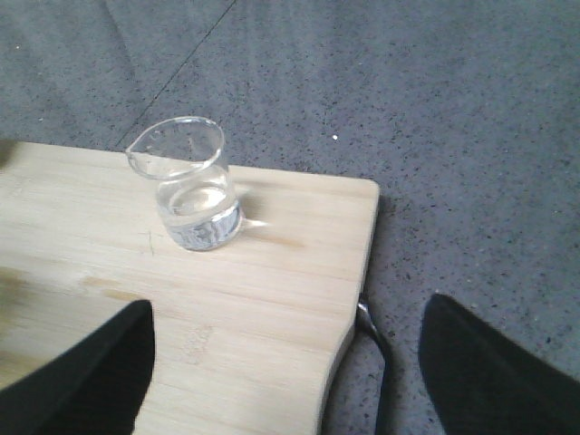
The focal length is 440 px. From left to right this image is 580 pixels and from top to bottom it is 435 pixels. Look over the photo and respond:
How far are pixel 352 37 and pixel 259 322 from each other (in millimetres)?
339

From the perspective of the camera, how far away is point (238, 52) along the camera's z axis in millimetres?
459

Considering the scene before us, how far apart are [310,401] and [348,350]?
0.129 feet

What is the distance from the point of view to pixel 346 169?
12.50 inches

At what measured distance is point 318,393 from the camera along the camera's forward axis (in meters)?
0.191

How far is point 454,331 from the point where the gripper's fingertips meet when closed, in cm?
4.0

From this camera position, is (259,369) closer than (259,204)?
Yes

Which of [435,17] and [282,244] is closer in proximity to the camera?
[282,244]

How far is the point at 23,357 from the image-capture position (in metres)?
0.220

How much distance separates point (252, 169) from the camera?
30.0 cm

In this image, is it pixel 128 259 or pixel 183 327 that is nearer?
pixel 183 327

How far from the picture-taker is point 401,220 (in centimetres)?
27.8

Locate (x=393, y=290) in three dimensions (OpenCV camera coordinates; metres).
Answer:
(0.055, 0.045, 0.244)

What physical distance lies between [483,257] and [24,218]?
0.284m

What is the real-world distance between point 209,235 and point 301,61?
25.0 centimetres

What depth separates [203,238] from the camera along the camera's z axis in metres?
0.246

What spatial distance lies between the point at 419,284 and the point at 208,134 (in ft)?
0.458

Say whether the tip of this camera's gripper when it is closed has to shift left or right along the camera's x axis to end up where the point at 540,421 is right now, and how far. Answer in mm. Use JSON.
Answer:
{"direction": "right", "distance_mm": 36}

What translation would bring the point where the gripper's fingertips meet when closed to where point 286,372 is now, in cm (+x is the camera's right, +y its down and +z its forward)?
(-0.4, 4.2, 8.2)

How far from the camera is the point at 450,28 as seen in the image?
0.446 m

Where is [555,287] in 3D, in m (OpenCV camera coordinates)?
(0.138, 0.042, 0.235)

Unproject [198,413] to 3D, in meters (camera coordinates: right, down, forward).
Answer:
(-0.041, 0.088, 0.191)

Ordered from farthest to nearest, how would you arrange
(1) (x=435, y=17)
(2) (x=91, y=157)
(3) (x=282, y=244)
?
(1) (x=435, y=17)
(2) (x=91, y=157)
(3) (x=282, y=244)

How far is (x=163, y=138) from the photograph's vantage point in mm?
237

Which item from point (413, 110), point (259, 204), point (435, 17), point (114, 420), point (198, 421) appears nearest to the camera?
point (114, 420)

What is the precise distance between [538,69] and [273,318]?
1.052 feet

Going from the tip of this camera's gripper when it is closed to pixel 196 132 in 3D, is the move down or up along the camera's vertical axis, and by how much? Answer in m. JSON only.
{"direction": "up", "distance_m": 0.072}
